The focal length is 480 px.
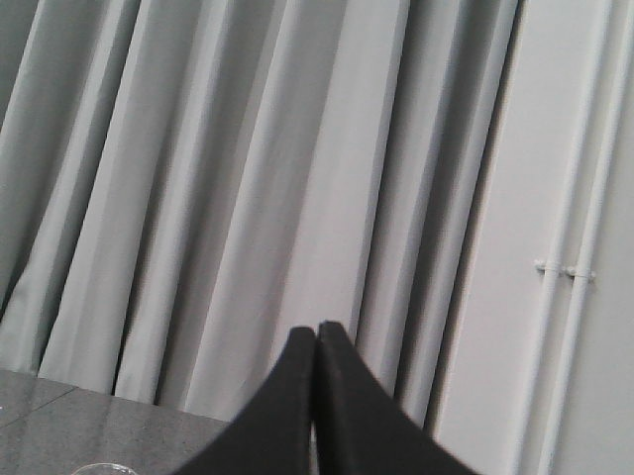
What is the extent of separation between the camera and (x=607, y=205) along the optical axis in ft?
2.57

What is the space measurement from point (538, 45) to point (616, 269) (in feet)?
1.27

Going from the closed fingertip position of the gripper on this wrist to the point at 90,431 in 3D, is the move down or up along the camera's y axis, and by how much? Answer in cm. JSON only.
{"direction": "down", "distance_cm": 23.0}

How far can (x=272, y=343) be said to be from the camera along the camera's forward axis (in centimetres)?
80.4

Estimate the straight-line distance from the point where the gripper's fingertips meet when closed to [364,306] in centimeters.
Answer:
68.6

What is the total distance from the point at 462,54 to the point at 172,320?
659mm

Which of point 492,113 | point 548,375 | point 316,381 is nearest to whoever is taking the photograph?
point 316,381

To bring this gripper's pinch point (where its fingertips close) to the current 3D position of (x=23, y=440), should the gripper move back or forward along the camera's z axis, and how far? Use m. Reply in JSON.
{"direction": "forward", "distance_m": 0.448}

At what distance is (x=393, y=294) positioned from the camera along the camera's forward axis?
0.78m

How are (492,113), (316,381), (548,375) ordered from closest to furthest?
(316,381), (548,375), (492,113)

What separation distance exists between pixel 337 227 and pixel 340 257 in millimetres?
50

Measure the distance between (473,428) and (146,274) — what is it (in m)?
0.58

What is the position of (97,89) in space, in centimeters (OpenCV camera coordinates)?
(-35.9, -22.2, 78.6)

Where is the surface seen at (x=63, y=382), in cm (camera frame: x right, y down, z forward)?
(-40.4, 24.5, 77.0)

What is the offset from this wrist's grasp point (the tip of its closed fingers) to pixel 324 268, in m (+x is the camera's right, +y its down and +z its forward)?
(0.005, 0.036, 0.672)

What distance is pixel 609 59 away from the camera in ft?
2.60

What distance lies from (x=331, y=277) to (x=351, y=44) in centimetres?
38.6

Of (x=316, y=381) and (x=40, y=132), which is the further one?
(x=40, y=132)

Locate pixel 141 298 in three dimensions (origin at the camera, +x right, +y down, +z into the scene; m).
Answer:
(-0.292, 0.116, 0.792)

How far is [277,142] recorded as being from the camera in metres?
0.79

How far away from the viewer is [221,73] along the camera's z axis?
795mm

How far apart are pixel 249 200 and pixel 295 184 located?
8.5 cm

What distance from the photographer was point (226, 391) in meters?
0.77

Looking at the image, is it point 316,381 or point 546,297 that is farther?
point 546,297

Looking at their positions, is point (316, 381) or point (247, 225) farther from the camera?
point (247, 225)

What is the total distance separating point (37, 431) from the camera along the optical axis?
594 mm

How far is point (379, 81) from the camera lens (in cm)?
75.7
